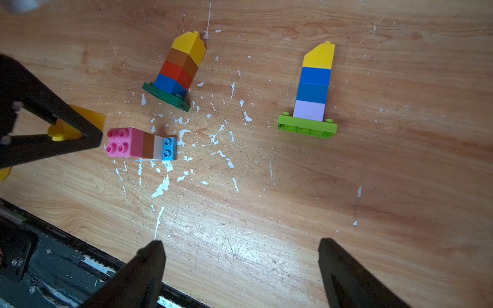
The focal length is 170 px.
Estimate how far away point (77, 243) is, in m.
0.286
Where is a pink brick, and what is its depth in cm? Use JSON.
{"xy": [125, 139], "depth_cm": 20.0}
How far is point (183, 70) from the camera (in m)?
0.246
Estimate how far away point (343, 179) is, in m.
0.208
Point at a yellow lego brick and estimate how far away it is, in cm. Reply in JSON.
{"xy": [319, 58], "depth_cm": 20.2}
